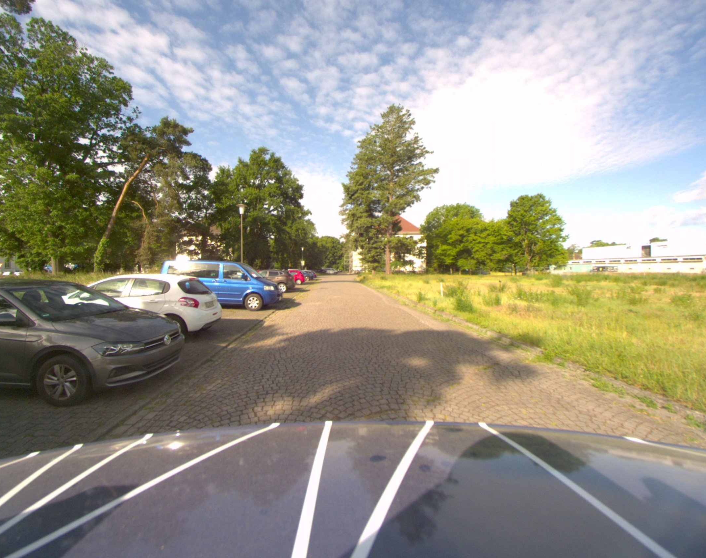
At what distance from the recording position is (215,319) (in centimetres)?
703

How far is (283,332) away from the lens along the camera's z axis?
813 centimetres

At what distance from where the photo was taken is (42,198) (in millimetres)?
27657

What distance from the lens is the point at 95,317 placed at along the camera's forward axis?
4.29 metres

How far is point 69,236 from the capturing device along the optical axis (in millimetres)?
34183

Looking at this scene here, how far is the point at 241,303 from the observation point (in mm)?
11320

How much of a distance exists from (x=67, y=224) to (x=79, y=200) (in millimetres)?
3027

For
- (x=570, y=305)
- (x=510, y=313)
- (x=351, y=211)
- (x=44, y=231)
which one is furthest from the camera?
(x=351, y=211)

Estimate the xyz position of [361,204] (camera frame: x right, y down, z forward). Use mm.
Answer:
(1316, -13430, 54185)

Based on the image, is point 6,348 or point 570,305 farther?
point 570,305

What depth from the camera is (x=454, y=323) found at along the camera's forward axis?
9.54 m

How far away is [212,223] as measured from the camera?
5237 centimetres

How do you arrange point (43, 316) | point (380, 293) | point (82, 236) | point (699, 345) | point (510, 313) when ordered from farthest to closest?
point (82, 236) > point (380, 293) > point (510, 313) > point (699, 345) > point (43, 316)

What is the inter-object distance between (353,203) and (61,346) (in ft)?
172

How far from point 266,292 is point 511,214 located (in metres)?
39.7

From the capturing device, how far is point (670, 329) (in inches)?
328

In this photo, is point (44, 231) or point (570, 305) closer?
point (570, 305)

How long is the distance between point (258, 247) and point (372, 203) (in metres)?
23.5

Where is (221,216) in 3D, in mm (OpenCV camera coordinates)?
(-23102, -10966, 50751)

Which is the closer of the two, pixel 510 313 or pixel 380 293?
pixel 510 313

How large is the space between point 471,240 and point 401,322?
4784 centimetres

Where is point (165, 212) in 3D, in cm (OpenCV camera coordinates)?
(-2293, -810, 3468)

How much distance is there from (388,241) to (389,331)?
4195 centimetres
